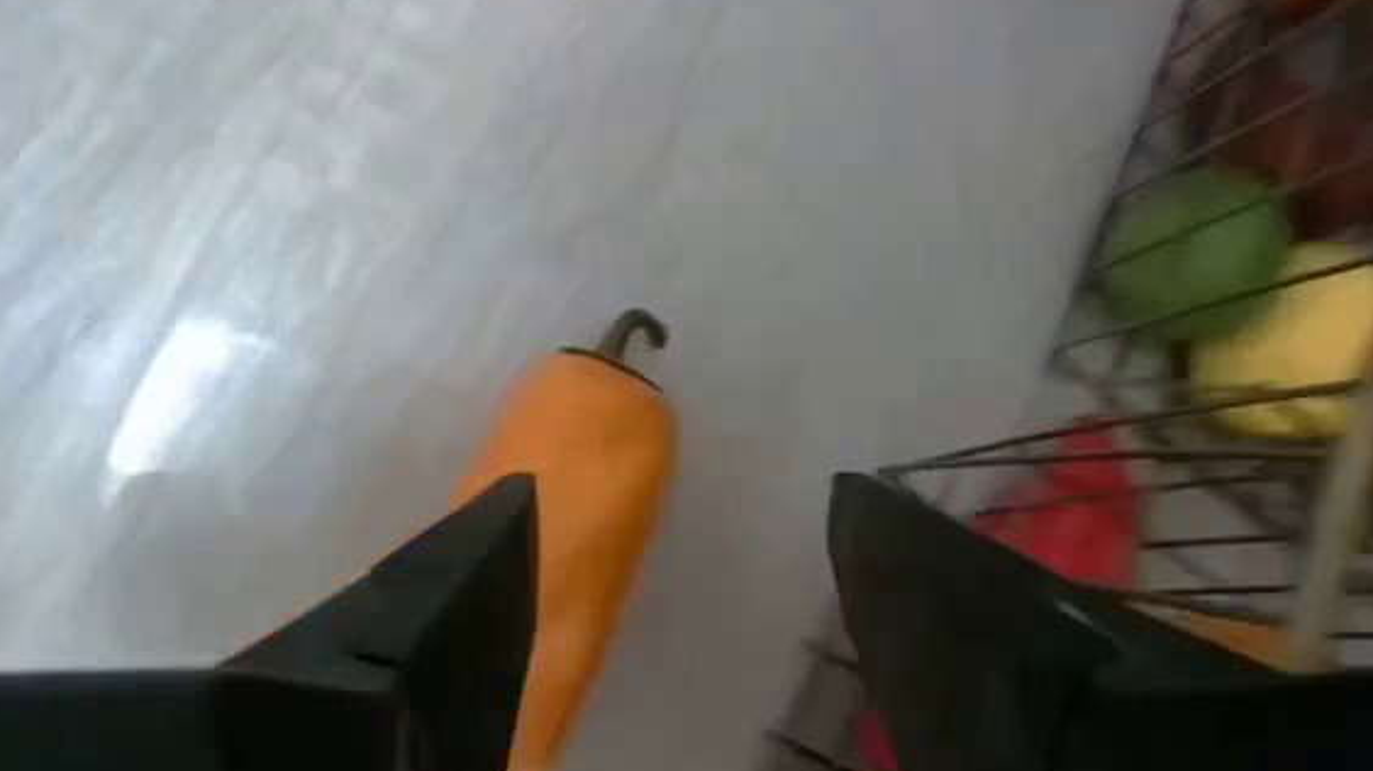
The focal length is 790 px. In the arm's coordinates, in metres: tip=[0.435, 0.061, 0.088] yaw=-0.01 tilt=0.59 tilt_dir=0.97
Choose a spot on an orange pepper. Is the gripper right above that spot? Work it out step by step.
Orange pepper: at (576, 498)
Where the gripper would land: (575, 504)
Offset right in the picture ≈ 0.001 m
Offset up in the picture ≈ 0.001 m
Picture right, in the arm's axes = (cos(yaw), sin(yaw)) = (cos(-0.01), sin(-0.01)) = (1.000, -0.010)
Picture up, in the arm's axes = (-sin(yaw), cos(yaw)) = (0.010, 1.000)
Move = offset right × picture right + offset up × picture up = 0.001 × (1.000, -0.010) + 0.001 × (0.010, 1.000) = (0.001, 0.001) m
Goal = tip + move = (0.435, 0.061) + (0.001, 0.001) = (0.436, 0.062) m
Distance to move = √(0.001² + 0.001²) = 0.001 m
Lined up (within 0.02 m)? 0.001 < 0.02, so yes
